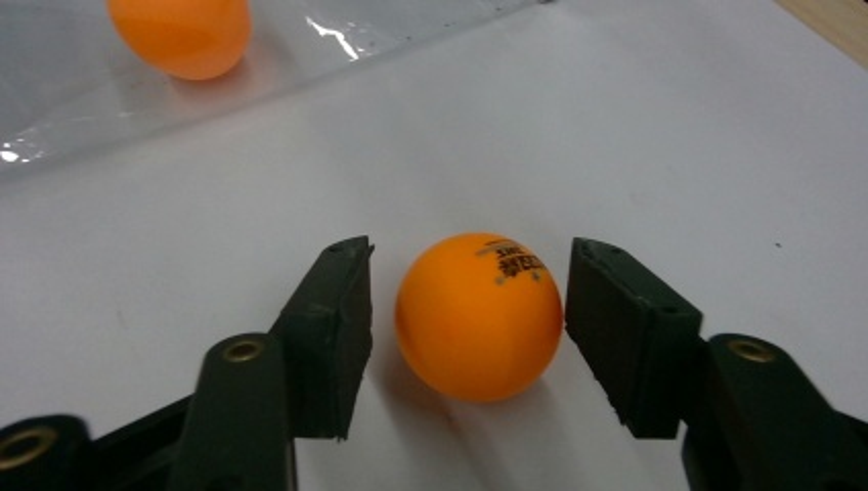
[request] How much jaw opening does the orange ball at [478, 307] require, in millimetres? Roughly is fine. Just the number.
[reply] 32
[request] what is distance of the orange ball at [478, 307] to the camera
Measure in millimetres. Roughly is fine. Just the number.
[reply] 78
